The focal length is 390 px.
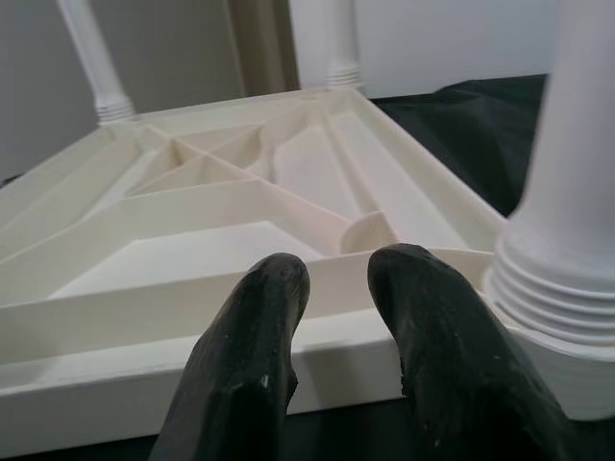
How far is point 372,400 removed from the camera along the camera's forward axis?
0.136 meters

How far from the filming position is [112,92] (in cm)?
50.5

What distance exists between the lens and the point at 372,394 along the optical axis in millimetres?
134

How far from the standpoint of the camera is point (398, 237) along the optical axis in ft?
0.597

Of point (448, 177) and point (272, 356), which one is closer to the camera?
point (272, 356)

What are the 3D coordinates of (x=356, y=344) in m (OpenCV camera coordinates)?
(0.015, 0.038, 0.123)

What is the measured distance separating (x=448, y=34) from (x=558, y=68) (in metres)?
0.430

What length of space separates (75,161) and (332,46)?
1.084ft

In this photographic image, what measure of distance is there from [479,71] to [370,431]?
1.527 ft

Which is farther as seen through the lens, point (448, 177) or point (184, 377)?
point (448, 177)

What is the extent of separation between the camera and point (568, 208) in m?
0.098

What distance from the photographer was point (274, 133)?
41.8 centimetres

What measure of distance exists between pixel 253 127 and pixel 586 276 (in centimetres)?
36.0

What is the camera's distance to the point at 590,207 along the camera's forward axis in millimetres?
95

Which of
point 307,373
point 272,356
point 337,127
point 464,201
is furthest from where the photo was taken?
point 337,127

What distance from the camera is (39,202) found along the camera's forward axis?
28.7cm

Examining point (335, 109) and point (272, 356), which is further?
point (335, 109)

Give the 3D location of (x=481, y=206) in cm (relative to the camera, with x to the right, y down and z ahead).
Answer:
(8.0, -0.8, 17.7)

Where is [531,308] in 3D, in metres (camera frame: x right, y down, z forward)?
(0.064, 0.024, 0.111)

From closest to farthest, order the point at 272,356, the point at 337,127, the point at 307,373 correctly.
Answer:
1. the point at 272,356
2. the point at 307,373
3. the point at 337,127

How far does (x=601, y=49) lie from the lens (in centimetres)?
8.1

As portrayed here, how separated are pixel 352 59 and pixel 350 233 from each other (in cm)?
38.9

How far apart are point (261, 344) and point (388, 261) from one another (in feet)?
0.132
